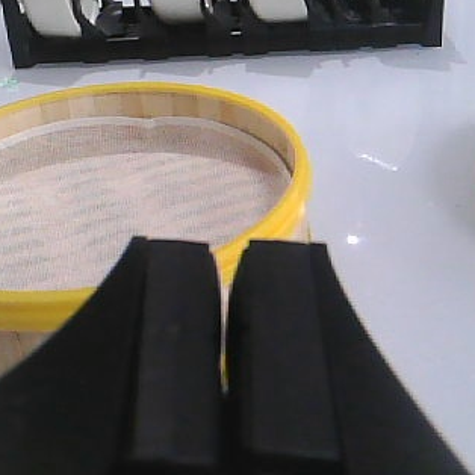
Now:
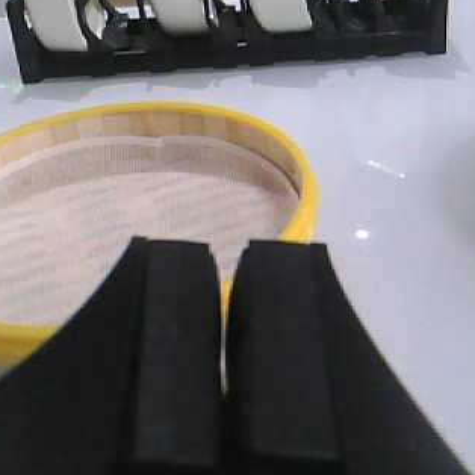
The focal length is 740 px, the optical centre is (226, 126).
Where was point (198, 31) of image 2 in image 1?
[193, 18]
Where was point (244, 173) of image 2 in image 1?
[236, 154]
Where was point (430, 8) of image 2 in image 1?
[426, 1]
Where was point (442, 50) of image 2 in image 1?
[437, 43]
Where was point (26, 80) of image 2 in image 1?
[17, 65]
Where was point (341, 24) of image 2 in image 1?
[336, 15]
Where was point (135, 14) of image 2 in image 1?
[129, 2]
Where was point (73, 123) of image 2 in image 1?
[64, 101]
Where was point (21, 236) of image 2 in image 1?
[9, 213]
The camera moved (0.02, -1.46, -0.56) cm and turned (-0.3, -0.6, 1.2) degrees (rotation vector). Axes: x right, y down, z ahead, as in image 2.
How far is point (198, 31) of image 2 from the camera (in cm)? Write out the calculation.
Same point in image 1: (193, 18)
Lens distortion: small
Without the rotation = (193, 18) rotated by (0.3, 0.6, -1.2) degrees = (198, 15)
Parallax in y = 15 - 31 = -16 px
Pixels from centre = 15 - 126 = -111 px
Depth = (focal length · move down - pixels from centre · move ahead) / parallax = (740 · (-1.46) - (-111) · (-0.56)) / (-16) = (-1080.4 - 62.16) / (-16) = -1142.56 / (-16) = 71.4 cm
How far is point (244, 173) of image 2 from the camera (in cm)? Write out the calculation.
Same point in image 1: (236, 154)
Lens distortion: small
Without the rotation = (236, 154) rotated by (0.3, 0.6, -1.2) degrees = (244, 150)
Parallax in y = 150 - 173 = -23 px
Pixels from centre = 150 - 126 = 24 px
Depth = (focal length · move down - pixels from centre · move ahead) / parallax = (740 · (-1.46) - 24 · (-0.56)) / (-23) = (-1080.4 - (-13.44)) / (-23) = -1066.96 / (-23) = 46.4 cm
